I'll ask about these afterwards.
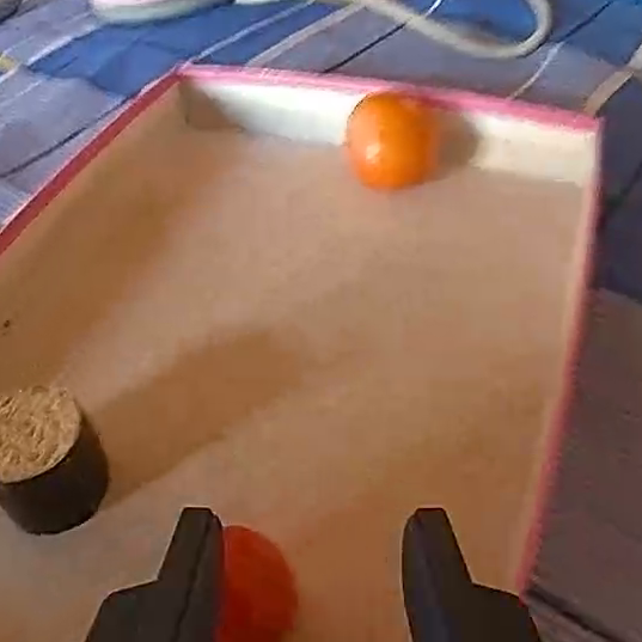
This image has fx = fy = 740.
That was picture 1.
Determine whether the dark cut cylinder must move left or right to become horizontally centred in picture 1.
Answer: right
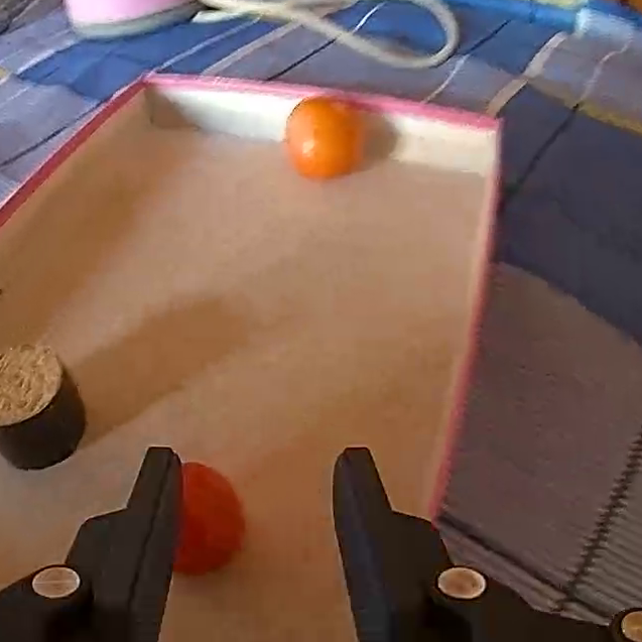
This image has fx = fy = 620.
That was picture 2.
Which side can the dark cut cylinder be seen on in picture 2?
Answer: left
